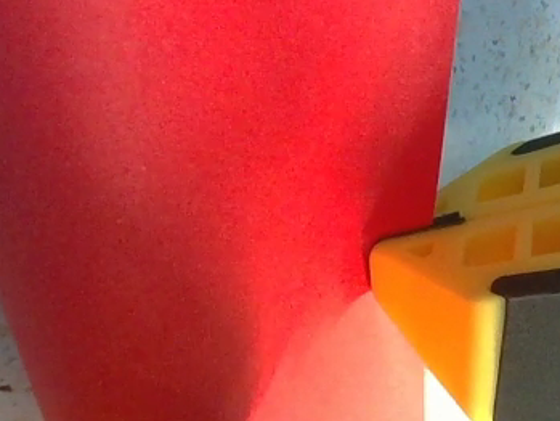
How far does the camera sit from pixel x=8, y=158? That's 74 mm.
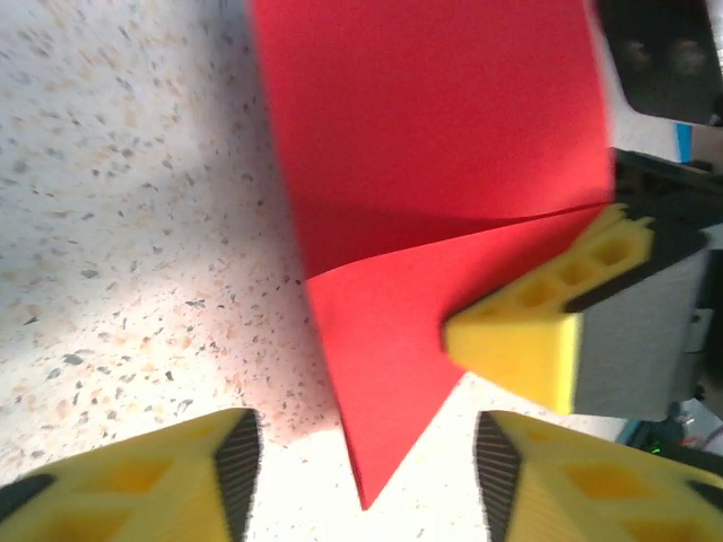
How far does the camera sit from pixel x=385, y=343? That's 132 mm.
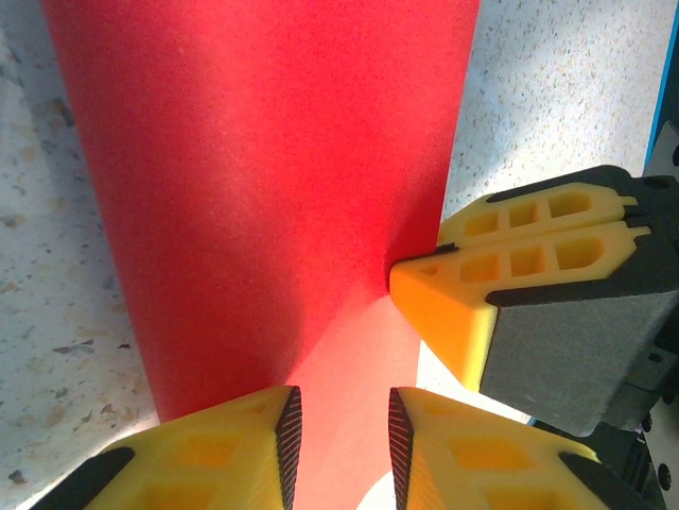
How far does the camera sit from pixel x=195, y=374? That's 89 mm.
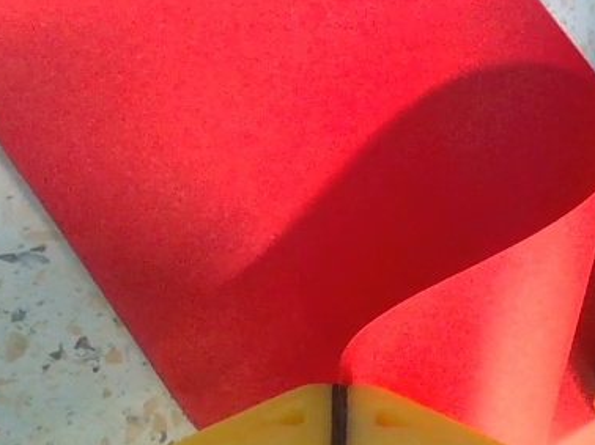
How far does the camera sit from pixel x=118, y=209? That's 98 mm.
